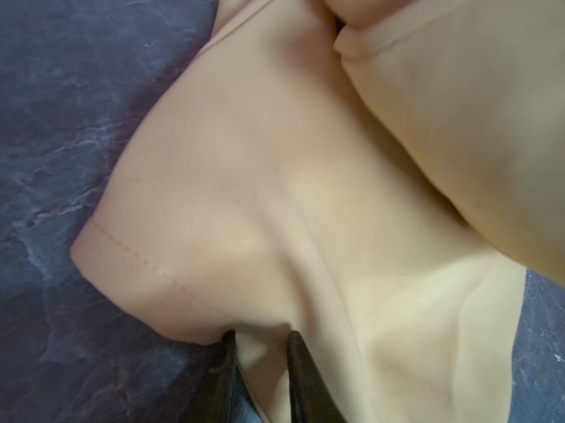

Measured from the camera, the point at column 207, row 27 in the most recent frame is 12 centimeters away.
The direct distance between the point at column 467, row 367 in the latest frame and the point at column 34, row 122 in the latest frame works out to 22 centimeters.
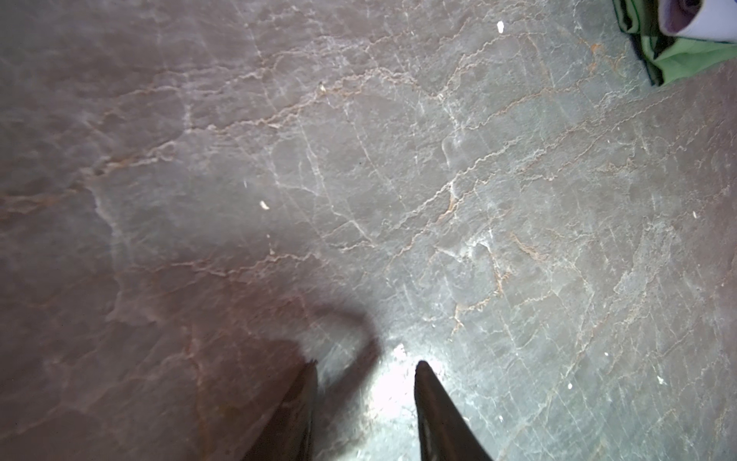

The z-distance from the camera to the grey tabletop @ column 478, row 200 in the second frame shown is 14 centimeters.
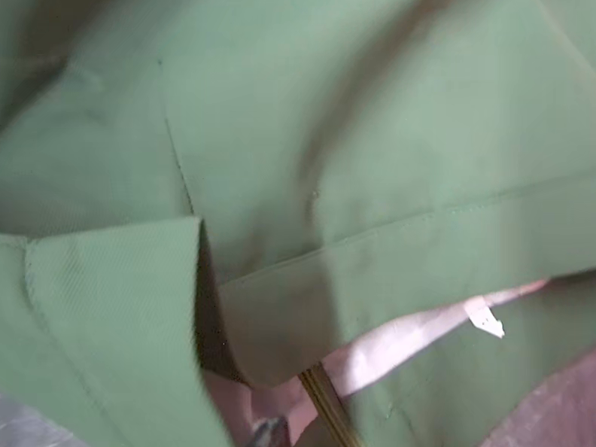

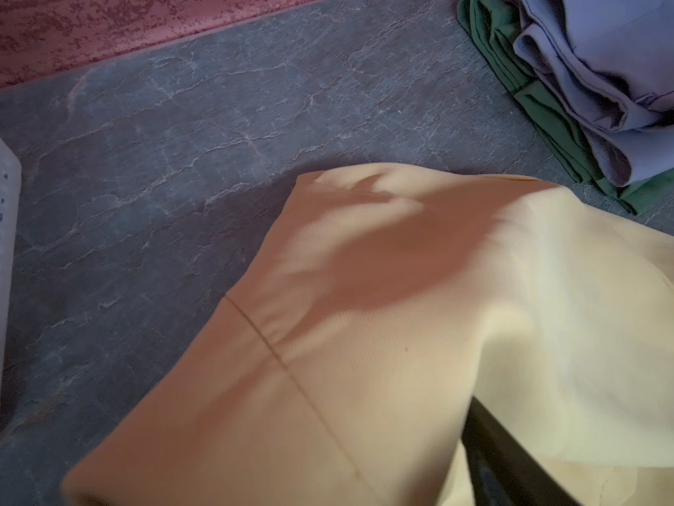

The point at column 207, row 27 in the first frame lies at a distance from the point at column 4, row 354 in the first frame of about 15 centimeters.
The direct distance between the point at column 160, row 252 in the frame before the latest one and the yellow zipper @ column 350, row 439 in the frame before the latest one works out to 13 centimeters.
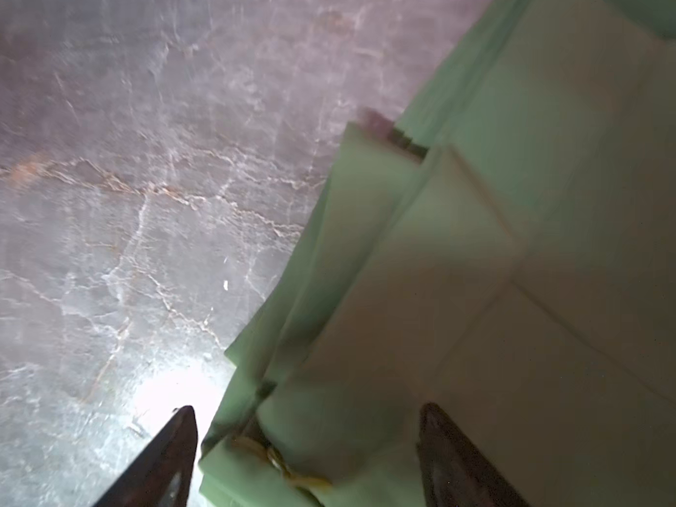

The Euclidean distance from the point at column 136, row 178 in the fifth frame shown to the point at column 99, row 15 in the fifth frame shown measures 7 centimeters.
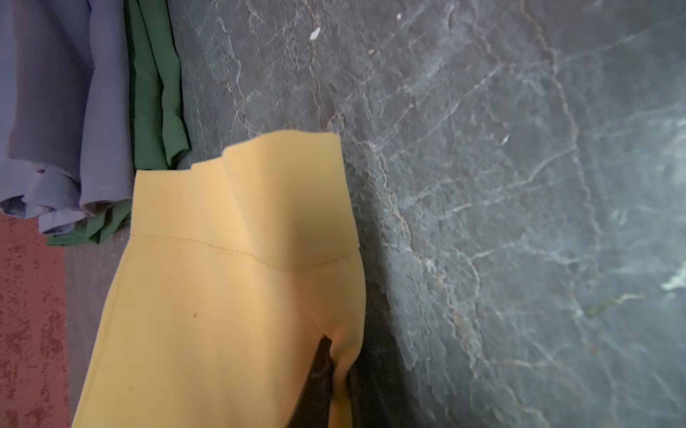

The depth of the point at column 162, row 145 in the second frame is 9 centimeters.
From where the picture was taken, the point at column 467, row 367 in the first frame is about 13 centimeters away.
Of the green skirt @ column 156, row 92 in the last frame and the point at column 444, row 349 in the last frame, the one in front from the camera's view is the point at column 444, row 349 in the last frame.
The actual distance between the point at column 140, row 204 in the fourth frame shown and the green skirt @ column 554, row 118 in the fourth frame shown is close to 36 centimeters.
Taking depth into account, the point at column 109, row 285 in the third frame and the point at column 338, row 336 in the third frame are 9 centimeters apart.
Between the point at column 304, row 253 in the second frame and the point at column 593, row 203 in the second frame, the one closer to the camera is the point at column 304, row 253 in the second frame.
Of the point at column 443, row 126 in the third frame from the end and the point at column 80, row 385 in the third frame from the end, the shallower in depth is the point at column 80, row 385 in the third frame from the end.
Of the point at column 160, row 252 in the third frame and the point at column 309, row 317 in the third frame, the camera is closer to the point at column 160, row 252 in the third frame.
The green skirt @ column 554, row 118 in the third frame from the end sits 25 centimeters from the camera.
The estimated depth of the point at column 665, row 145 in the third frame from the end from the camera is 20 centimeters.
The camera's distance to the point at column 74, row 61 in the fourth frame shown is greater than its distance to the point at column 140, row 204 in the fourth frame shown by 4 centimeters.
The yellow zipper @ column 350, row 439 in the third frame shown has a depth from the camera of 22 centimeters.
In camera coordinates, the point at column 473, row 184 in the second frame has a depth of 14 centimeters.
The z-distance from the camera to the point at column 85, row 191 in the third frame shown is 19 centimeters.
